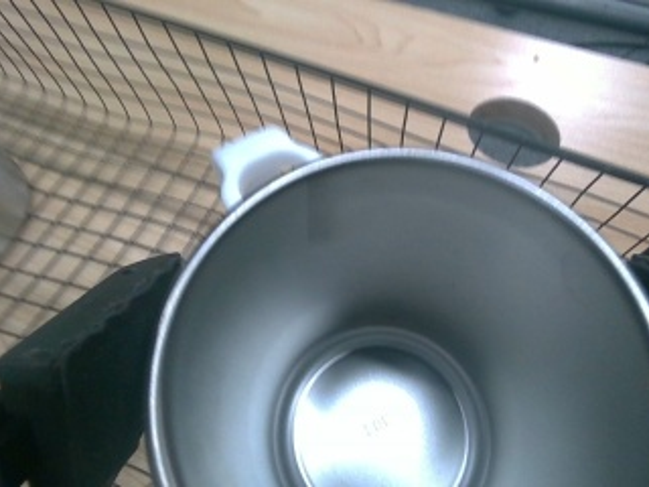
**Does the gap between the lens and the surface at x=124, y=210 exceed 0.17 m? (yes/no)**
yes

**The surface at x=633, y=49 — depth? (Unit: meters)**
around 1.217 m

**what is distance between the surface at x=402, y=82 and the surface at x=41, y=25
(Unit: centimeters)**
around 22.8 cm

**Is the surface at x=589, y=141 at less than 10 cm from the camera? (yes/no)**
no

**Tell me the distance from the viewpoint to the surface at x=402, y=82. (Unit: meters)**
around 0.252 m

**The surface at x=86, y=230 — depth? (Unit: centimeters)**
around 21.0 cm

